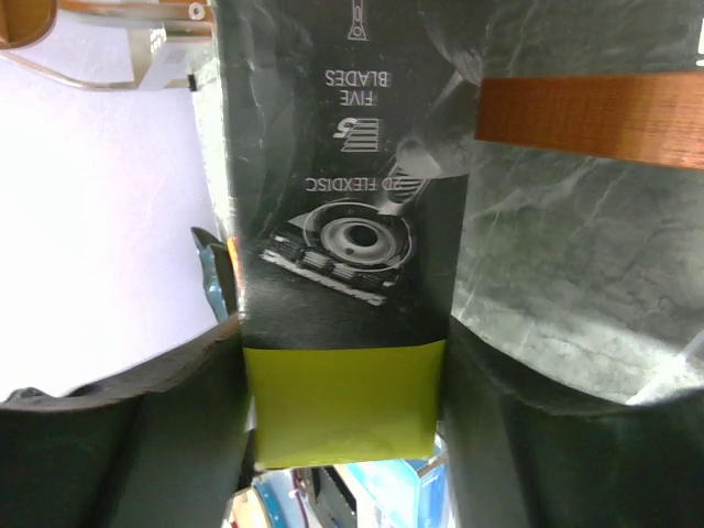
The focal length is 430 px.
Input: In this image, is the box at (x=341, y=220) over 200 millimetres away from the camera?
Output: Nope
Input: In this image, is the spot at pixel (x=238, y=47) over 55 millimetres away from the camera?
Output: Yep
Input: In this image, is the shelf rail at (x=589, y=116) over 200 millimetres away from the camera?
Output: Nope
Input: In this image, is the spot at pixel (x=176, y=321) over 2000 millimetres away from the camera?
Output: Nope
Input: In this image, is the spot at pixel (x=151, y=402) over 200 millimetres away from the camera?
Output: Nope
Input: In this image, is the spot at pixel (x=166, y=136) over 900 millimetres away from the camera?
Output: Nope
